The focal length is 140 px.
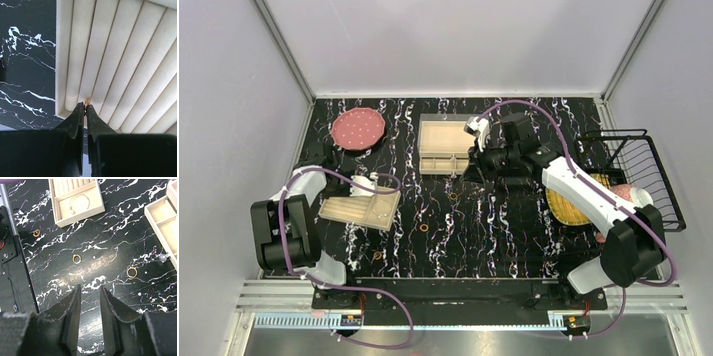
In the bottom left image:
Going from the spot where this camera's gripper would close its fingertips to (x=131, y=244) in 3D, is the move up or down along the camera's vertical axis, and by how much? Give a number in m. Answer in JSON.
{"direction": "up", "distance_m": 0.074}

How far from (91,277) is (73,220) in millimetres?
161

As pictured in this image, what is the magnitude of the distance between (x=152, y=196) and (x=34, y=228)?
0.336 meters

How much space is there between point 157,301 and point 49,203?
39.9 centimetres

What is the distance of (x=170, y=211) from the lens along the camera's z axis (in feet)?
0.994

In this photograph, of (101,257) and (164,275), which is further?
(101,257)

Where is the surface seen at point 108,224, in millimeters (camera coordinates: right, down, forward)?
(51, -107, 360)

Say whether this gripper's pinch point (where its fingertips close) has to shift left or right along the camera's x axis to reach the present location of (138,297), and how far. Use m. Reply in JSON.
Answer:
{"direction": "right", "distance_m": 0.106}

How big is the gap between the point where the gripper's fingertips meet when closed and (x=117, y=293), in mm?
192

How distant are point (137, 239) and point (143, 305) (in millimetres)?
148

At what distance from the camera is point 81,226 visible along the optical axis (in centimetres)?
38.7

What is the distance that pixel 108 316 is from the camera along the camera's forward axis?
0.078 metres

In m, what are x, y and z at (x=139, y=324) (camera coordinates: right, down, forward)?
(0.014, 0.015, 0.038)

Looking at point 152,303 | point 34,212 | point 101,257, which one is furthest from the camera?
point 34,212

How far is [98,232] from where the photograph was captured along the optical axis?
36.7 centimetres

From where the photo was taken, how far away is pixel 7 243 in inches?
18.10

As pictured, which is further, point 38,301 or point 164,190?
point 38,301

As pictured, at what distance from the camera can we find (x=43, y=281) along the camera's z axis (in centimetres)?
40.0

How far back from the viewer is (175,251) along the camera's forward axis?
0.954 feet

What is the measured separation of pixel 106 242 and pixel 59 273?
0.487 ft

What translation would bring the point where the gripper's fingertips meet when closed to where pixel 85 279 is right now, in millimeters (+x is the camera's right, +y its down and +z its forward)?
(-8, 8, 209)

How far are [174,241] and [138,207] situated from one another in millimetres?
116

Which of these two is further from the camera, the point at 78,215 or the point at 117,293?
the point at 78,215

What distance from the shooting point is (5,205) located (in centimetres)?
50.5

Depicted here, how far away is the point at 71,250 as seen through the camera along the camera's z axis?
386 mm

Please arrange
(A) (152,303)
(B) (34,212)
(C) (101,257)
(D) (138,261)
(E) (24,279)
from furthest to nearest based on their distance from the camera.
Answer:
(B) (34,212) > (E) (24,279) > (C) (101,257) > (D) (138,261) > (A) (152,303)

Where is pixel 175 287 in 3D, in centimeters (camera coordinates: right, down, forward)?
(17.7, 4.0, 28.7)
